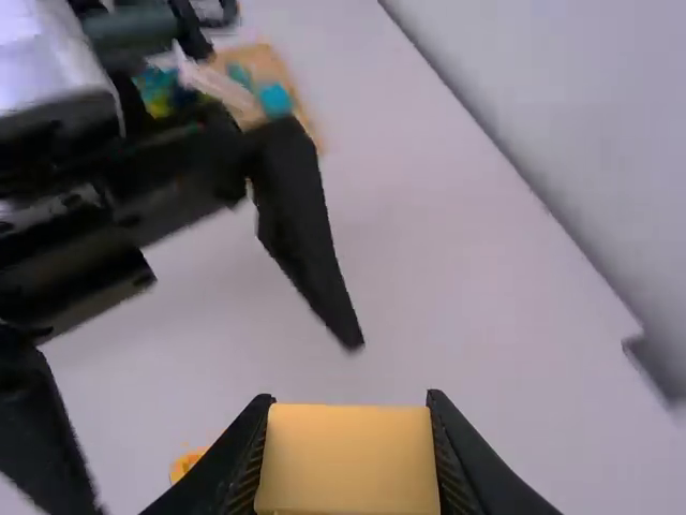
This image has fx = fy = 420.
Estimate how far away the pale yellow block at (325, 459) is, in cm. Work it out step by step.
Real span ≈ 3.2 cm
Endpoints: (264, 459), (434, 459)
Span in the image = 434 - 264 = 170 px
Distance = focal length * real span / span in the image = 420 * 3.2 / 170 = 7.9 cm
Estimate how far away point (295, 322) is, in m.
0.411
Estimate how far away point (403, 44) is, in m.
0.631
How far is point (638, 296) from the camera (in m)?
0.399
